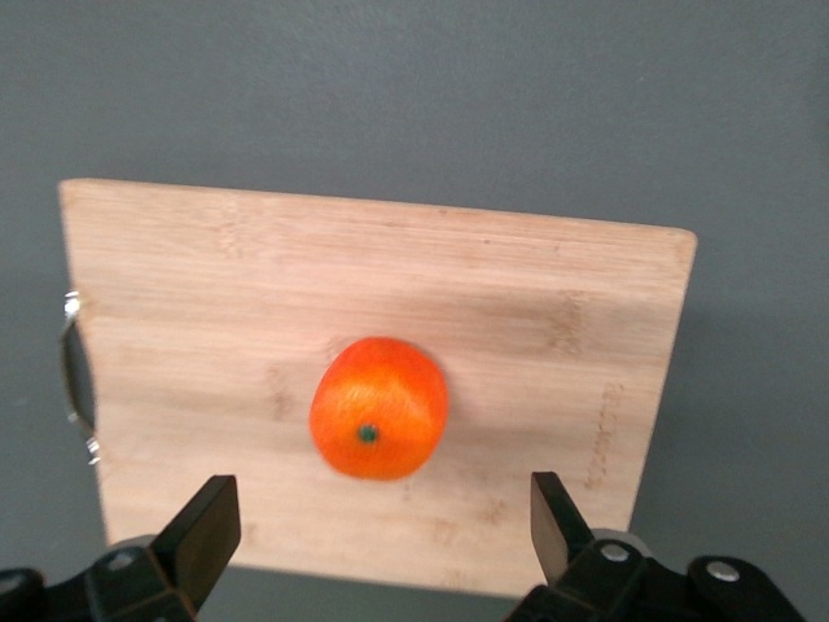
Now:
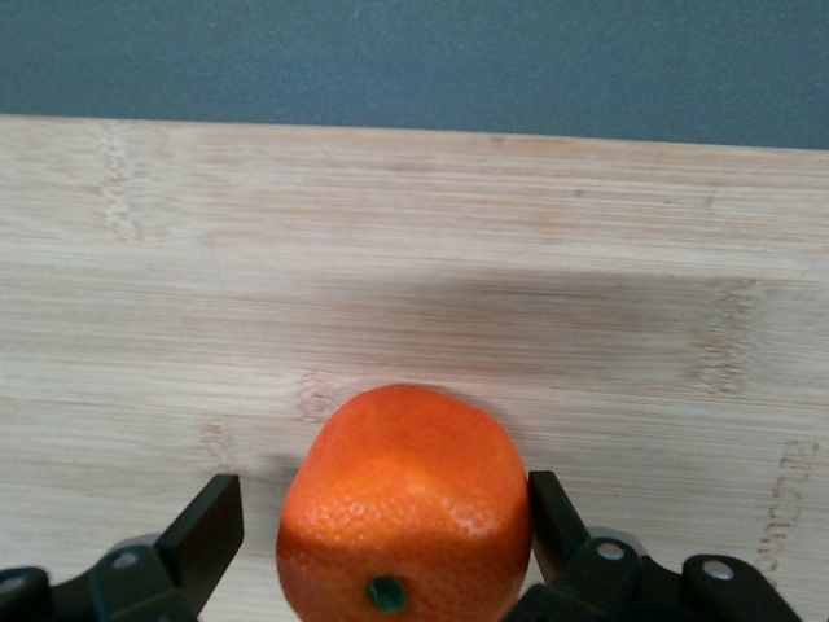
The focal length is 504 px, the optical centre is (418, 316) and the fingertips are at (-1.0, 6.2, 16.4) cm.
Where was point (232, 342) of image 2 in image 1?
[289, 319]
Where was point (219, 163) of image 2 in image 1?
[289, 218]
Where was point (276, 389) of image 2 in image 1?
[314, 347]
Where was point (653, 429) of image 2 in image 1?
[531, 375]
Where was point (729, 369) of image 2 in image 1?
[572, 341]
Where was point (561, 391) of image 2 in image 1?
[479, 351]
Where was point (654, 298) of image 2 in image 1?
[529, 300]
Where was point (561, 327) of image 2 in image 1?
[478, 314]
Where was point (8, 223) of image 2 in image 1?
[163, 246]
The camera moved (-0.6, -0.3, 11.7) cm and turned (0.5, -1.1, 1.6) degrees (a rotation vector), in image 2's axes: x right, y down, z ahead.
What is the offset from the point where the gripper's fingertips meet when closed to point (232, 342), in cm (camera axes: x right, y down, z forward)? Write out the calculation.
In image 1: (289, 319)
Lens distortion: small
Corrected for the turn = (289, 319) rotated by (-0.5, 1.1, -1.6) degrees = (299, 327)
Disparity in x = 299 - 232 = 67 px
Pixels from centre = 299 - 418 = -119 px
Depth = (focal length * move right - pixels from centre * move ahead) / disparity = (504 * (-0.6) - (-119) * 11.7) / 67 = (-302.4 - (-1392.3)) / 67 = 1089.9 / 67 = 16.3 cm
Right of the camera = (x - centre x) * depth / focal length = (232 - 418) * 16.3 / 504 = -6.0 cm
Down from the camera = (y - centre y) * depth / focal length = (342 - 316) * 16.3 / 504 = 0.8 cm
From the fingertips = (right, down, depth) - fingertips = (-6.0, 0.8, 16.3) - (-1.0, 6.2, 16.4) = (-5.0, -5.4, -0.1) cm
Would closing now pinch that exact spot? no
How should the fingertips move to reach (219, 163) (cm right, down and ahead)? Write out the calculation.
In image 1: (289, 218)
Lens distortion: small
Corrected for the turn = (289, 218) rotated by (-0.5, 1.1, -1.6) degrees = (297, 226)
Disparity in x = 297 - 219 = 78 px
Pixels from centre = 297 - 418 = -121 px
Depth = (focal length * move right - pixels from centre * move ahead) / disparity = (504 * (-0.6) - (-121) * 11.7) / 78 = (-302.4 - (-1415.7)) / 78 = 1113.3 / 78 = 14.3 cm
Right of the camera = (x - centre x) * depth / focal length = (219 - 418) * 14.3 / 504 = -5.6 cm
Down from the camera = (y - centre y) * depth / focal length = (163 - 316) * 14.3 / 504 = -4.3 cm
From the fingertips = (right, down, depth) - fingertips = (-5.6, -4.3, 14.3) - (-1.0, 6.2, 16.4) = (-4.6, -10.5, -2.1) cm
Would closing now pinch that exact spot? no
